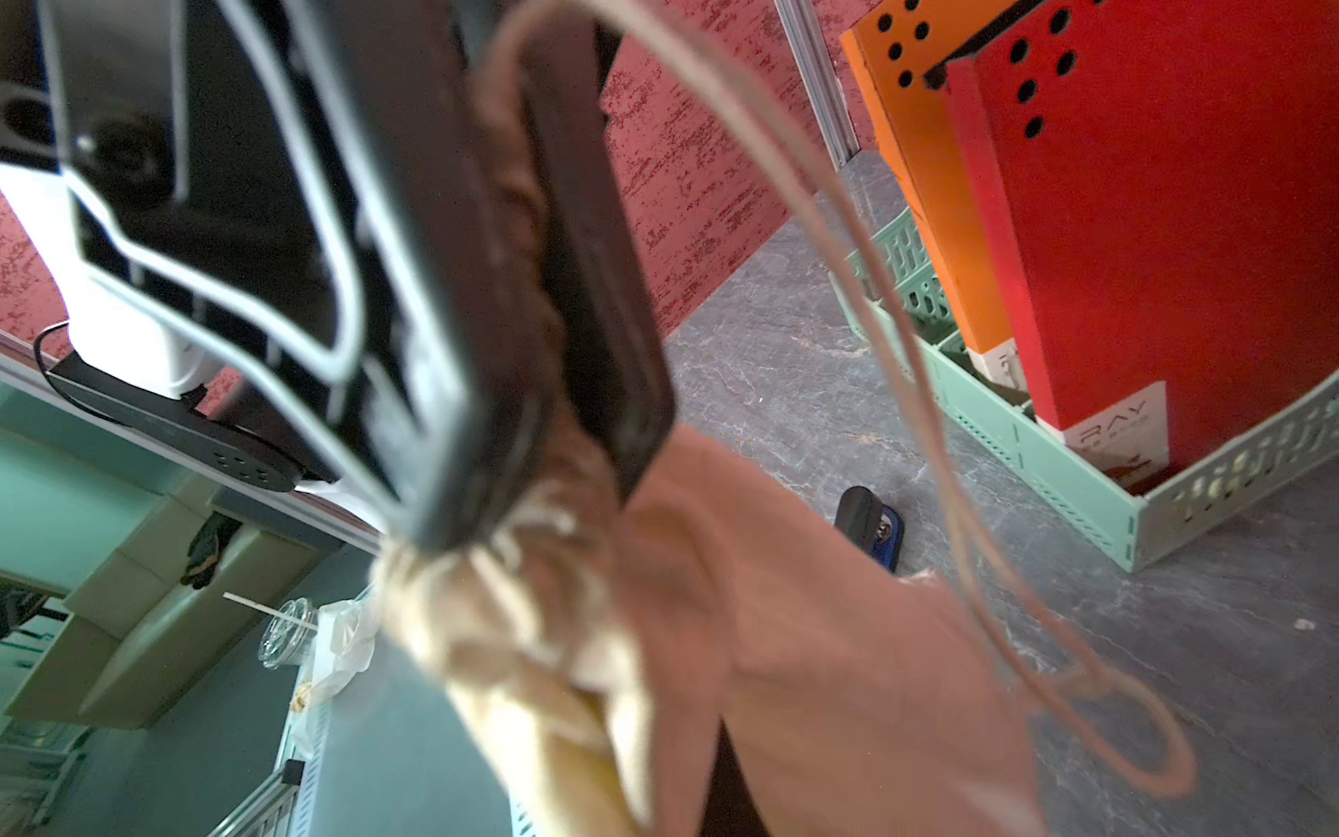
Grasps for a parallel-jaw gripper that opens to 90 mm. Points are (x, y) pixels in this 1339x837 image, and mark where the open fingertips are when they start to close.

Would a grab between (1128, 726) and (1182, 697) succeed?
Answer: Yes

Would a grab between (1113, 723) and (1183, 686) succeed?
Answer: Yes

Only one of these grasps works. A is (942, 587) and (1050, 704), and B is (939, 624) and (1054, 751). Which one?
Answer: A

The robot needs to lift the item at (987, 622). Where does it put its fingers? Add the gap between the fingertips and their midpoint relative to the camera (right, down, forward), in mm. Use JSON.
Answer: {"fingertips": [[971, 668], [1053, 668]], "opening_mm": 45, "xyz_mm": [230, 159, 308]}

